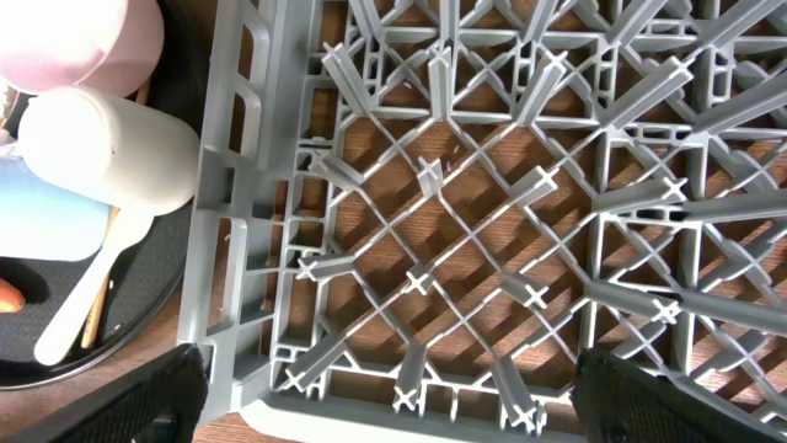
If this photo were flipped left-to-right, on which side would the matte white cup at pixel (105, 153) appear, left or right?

right

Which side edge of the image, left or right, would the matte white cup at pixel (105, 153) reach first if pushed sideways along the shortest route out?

left

